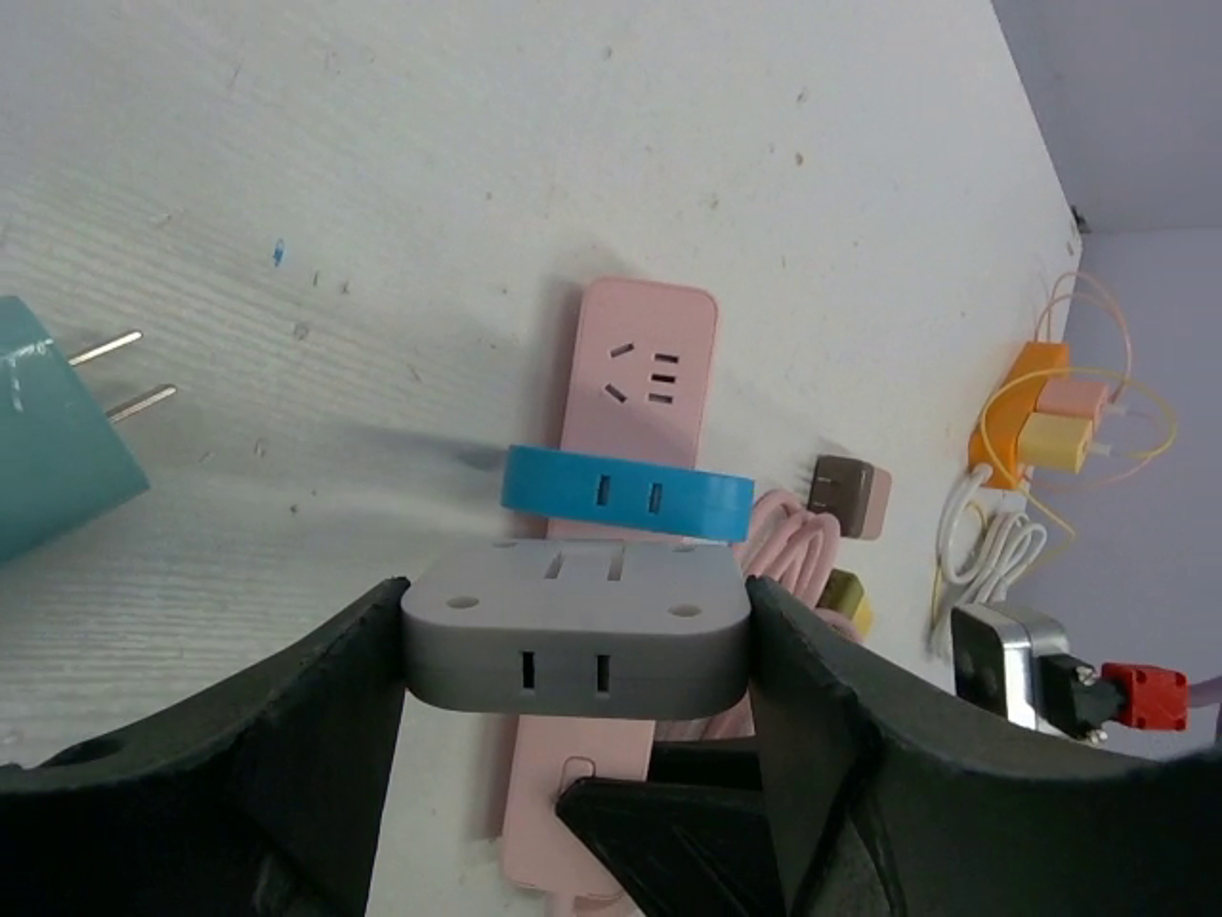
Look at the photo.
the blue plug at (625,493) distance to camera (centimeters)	18.7
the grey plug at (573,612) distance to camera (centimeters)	12.4
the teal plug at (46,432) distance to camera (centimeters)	12.9
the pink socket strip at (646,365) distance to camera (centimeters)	22.4
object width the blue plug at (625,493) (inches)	0.7
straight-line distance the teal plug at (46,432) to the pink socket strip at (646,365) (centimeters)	14.6
